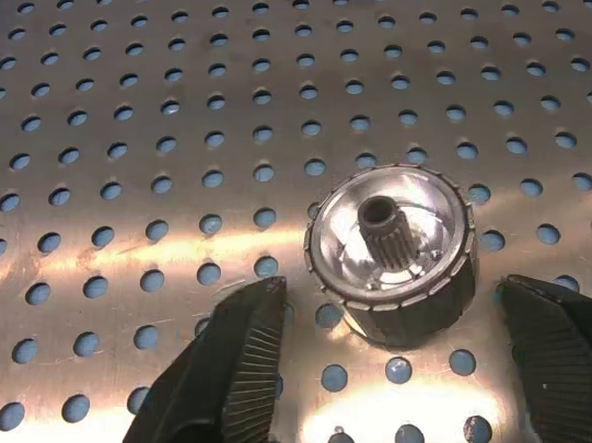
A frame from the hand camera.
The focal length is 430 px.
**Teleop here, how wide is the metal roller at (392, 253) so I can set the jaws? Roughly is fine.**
About 4 cm.

